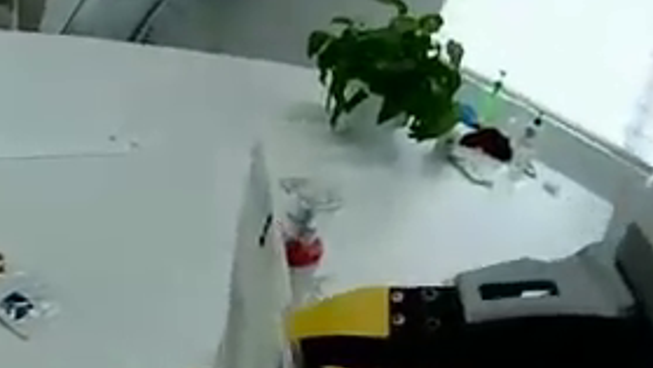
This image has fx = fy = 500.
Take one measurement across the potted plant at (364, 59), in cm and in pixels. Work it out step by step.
Physical size ≈ 36.4 cm
Opposite edges: (306, 49), (458, 75)
Size in the image = sqrt((458 - 306)^2 + (75 - 49)^2) = 154 px
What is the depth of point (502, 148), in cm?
151.7
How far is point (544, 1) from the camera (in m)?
2.179
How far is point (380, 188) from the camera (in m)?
0.886
